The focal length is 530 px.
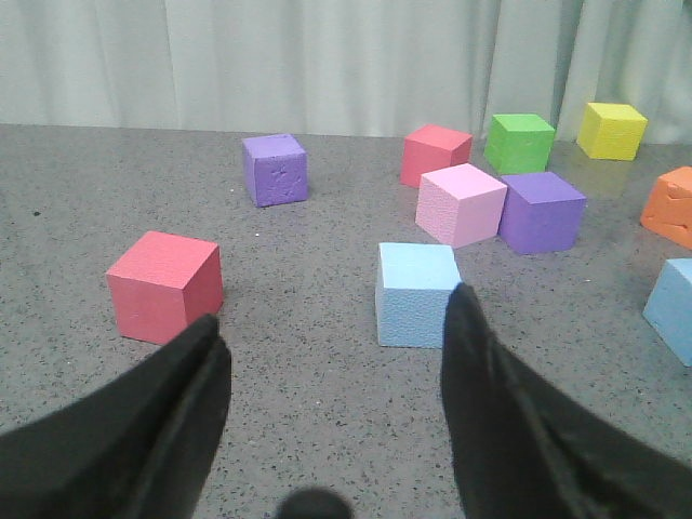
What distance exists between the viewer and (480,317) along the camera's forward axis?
0.348 ft

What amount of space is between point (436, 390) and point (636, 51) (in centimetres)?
60.2

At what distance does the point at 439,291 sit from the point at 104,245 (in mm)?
332

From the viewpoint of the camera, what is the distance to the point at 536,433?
0.255 ft

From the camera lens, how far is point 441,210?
0.531 m

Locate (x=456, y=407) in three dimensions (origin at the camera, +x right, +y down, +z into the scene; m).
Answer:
(0.022, 0.035, 0.109)

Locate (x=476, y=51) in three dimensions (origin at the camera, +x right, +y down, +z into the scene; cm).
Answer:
(17.5, -25.0, 72.3)

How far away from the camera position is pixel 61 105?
759 mm

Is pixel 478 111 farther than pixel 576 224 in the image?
Yes

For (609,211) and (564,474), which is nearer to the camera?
(564,474)

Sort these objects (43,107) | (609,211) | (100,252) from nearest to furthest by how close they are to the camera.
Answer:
(100,252) → (609,211) → (43,107)

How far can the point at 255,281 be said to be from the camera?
0.479 meters

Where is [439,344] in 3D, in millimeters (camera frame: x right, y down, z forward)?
(72, 85, 415)

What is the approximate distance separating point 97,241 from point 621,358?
479 mm

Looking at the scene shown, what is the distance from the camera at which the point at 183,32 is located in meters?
0.709

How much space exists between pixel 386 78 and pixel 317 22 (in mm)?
119

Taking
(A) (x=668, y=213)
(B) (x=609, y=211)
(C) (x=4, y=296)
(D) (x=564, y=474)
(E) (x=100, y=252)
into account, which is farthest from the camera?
(B) (x=609, y=211)

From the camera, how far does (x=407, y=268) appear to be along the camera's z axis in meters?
0.406

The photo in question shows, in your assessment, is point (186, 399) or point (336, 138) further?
point (336, 138)

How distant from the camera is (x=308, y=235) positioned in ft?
1.801

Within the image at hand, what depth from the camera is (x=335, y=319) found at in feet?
1.444

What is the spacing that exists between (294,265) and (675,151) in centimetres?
60.8

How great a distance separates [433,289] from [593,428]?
1.021 feet
